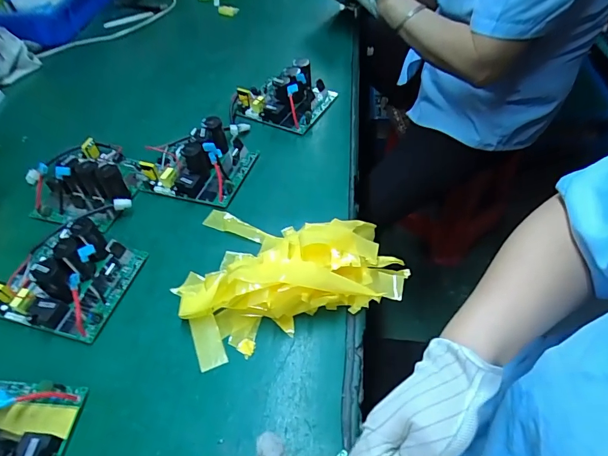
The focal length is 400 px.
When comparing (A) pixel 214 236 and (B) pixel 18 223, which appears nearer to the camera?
(A) pixel 214 236

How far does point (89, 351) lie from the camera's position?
1.405ft

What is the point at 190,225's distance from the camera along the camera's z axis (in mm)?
534

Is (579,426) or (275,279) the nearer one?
(579,426)

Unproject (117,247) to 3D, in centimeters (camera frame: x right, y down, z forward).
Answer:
(-22.6, 2.4, 48.9)

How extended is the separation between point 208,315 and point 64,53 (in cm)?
77.4

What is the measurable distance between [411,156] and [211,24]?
565 millimetres

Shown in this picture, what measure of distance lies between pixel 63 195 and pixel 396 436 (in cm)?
53.0

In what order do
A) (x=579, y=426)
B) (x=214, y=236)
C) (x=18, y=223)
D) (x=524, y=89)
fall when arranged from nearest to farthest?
(x=579, y=426), (x=214, y=236), (x=18, y=223), (x=524, y=89)

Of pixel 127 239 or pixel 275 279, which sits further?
pixel 127 239

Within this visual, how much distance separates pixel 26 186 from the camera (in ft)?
1.996

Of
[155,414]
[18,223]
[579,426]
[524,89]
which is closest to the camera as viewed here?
[579,426]

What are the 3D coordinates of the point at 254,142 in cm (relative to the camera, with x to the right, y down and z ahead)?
(-7.7, -13.2, 62.5)

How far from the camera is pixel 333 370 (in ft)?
1.307

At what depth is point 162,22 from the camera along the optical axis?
984mm

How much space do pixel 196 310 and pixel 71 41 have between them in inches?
32.48

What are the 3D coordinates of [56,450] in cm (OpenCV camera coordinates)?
(-22.3, 19.9, 36.3)

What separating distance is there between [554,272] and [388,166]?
671 mm

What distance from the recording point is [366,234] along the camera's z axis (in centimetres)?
51.0

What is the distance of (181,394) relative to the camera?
0.396m

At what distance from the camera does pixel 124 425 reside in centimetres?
38.0

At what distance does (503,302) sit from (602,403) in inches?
4.51

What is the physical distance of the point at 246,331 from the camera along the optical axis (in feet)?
1.426
